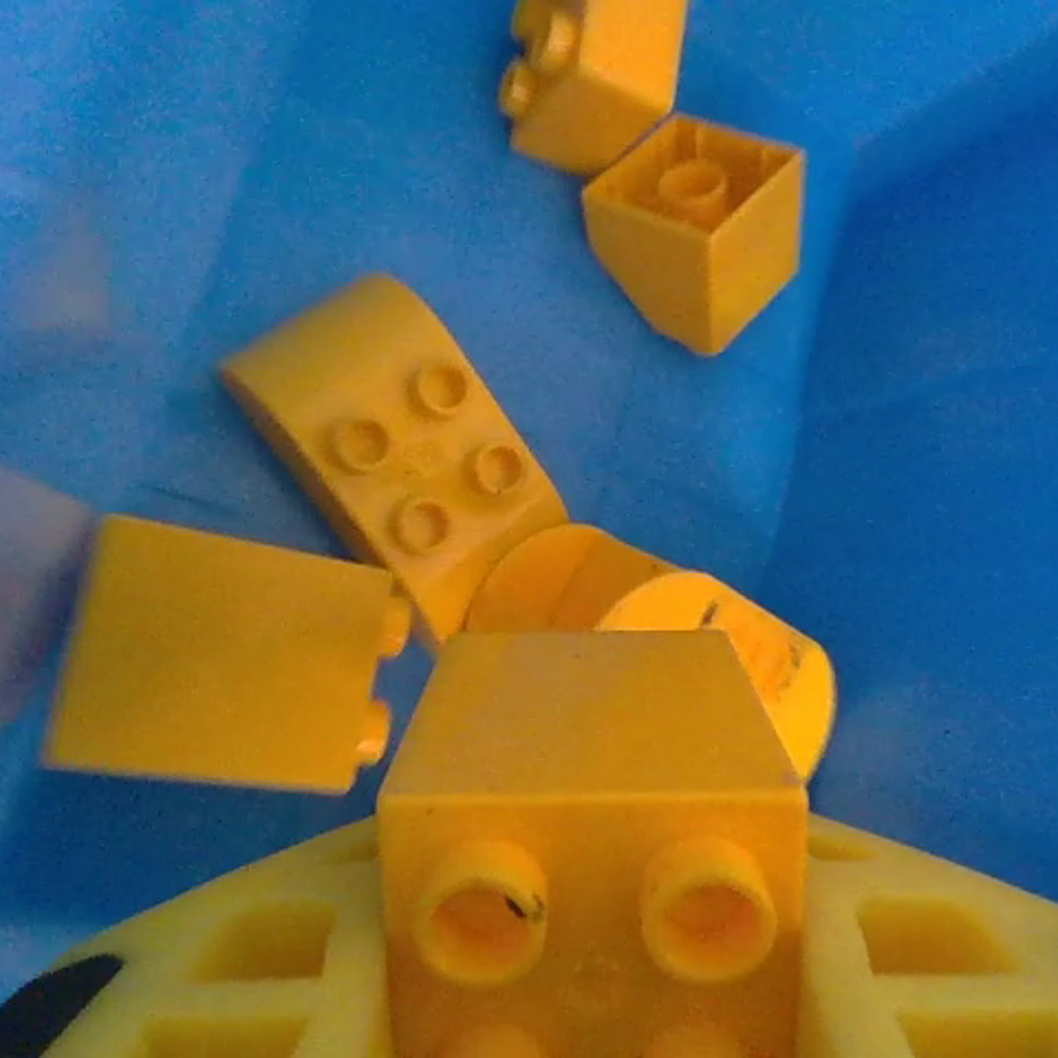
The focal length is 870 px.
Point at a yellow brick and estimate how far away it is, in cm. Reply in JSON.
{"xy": [594, 816], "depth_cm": 5.9}
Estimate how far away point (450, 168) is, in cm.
16.7
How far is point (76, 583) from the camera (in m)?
0.135
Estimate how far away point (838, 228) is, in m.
0.211
